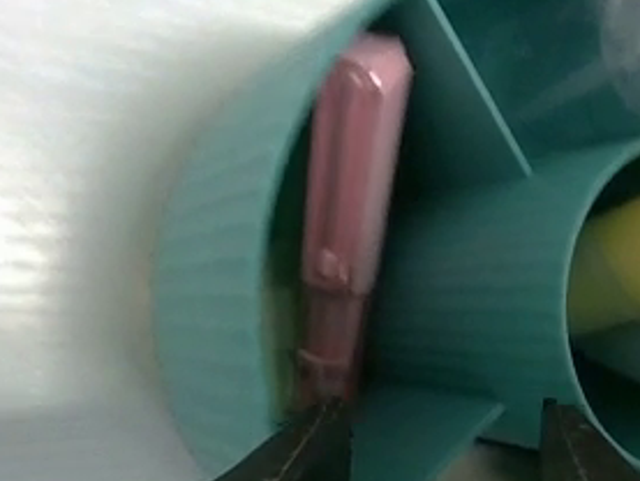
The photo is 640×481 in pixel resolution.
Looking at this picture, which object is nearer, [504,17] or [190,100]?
[504,17]

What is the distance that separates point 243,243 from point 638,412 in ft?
0.277

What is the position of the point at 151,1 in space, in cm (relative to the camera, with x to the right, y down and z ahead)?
(-4.1, -6.0, 24.3)

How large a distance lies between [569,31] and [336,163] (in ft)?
0.204

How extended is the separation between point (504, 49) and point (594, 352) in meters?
0.069

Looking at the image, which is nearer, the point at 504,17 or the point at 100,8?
the point at 504,17

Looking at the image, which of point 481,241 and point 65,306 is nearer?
point 481,241

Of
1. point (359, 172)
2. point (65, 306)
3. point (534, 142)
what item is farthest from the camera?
point (65, 306)

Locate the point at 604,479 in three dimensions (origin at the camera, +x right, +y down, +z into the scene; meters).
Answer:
(0.033, 0.028, 0.102)

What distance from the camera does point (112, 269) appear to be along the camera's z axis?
0.766ft

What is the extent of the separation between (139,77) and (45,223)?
4.3cm

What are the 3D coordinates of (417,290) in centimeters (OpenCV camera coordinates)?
(1.9, 1.0, 17.3)

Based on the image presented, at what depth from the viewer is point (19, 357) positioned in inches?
8.79

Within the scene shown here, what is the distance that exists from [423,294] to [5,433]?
0.110 metres

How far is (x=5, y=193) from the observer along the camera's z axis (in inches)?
8.88

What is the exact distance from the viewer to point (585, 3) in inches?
7.21

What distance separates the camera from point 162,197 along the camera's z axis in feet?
0.788

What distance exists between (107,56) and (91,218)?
0.040 meters

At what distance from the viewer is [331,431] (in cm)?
14.0

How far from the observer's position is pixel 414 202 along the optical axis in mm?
190

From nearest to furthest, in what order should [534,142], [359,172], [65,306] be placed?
[359,172] < [534,142] < [65,306]

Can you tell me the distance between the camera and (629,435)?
0.538 feet

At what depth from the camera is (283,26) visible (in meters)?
0.257
